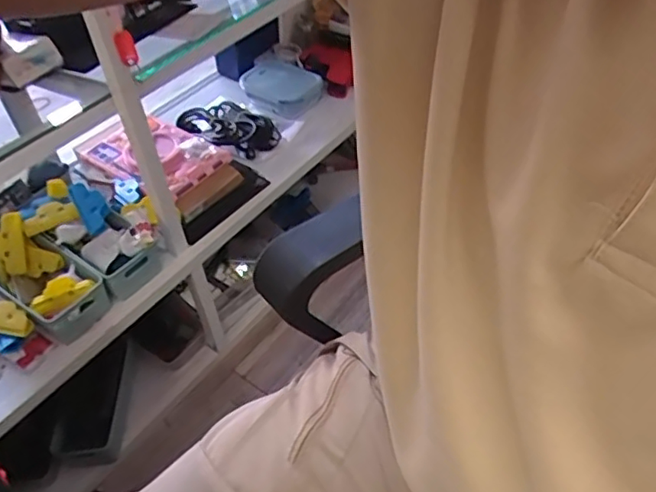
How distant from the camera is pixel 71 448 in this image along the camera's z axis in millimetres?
1020

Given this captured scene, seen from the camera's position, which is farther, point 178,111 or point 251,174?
point 178,111

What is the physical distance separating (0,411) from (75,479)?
0.27m

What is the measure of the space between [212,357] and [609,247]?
107.9 centimetres

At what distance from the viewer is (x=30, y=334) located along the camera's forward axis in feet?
2.83

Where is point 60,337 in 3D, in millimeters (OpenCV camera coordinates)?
(-396, 135, 863)

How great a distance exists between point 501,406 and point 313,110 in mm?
1085

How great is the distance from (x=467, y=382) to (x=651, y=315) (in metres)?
0.10

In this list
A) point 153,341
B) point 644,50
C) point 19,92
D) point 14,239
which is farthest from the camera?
point 153,341

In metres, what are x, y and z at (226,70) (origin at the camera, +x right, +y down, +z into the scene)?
(-0.251, -0.435, 1.446)

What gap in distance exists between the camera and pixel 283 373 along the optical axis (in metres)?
1.20

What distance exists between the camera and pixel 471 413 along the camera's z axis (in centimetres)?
28.7

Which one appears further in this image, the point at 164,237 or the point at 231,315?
the point at 231,315

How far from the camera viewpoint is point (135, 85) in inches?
31.41

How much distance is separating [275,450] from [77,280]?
553 mm

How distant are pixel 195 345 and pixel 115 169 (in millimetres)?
381

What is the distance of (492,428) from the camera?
28.4 cm

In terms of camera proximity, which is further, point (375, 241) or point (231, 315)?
point (231, 315)

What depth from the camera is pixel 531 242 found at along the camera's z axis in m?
0.21

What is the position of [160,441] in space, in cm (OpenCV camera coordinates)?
(-32.0, 37.4, 111.8)

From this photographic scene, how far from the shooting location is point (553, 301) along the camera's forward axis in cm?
22.4

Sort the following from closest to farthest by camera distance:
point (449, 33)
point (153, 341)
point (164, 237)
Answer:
point (449, 33), point (164, 237), point (153, 341)

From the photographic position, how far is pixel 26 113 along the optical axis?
2.928 feet
